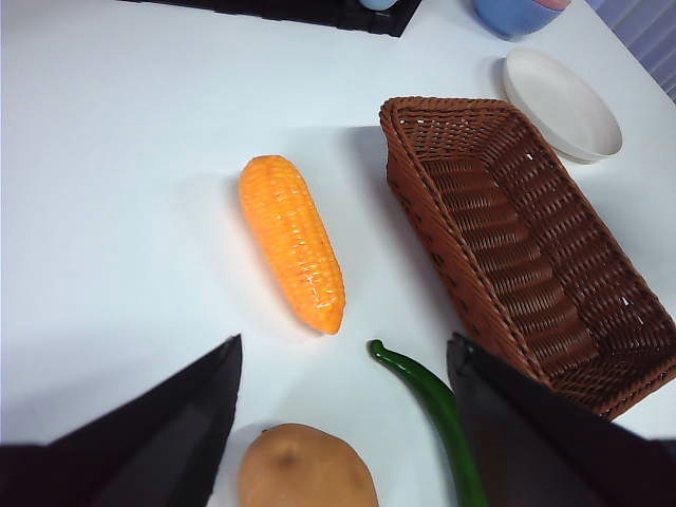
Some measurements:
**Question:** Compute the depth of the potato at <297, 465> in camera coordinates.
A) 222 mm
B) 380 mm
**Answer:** A)

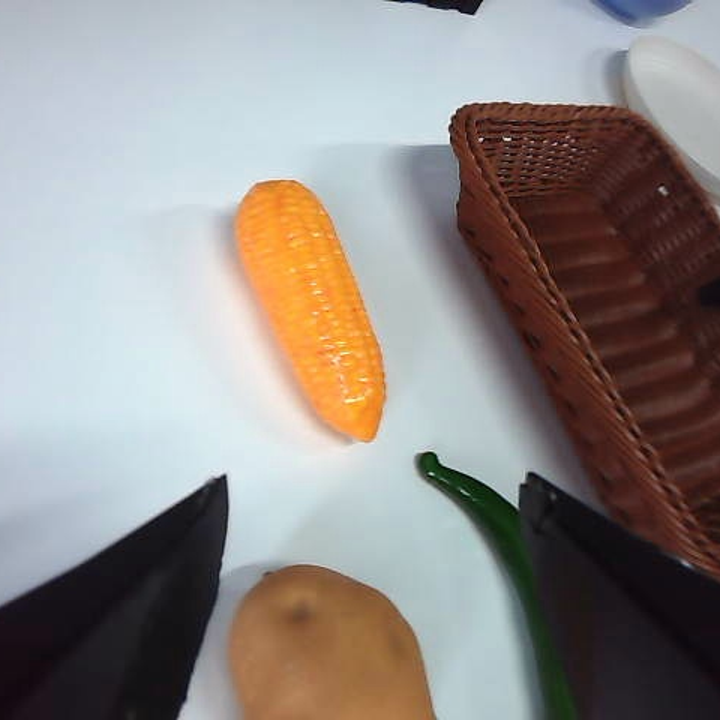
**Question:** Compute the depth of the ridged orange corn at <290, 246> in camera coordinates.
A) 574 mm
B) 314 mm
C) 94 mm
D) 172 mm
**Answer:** B)

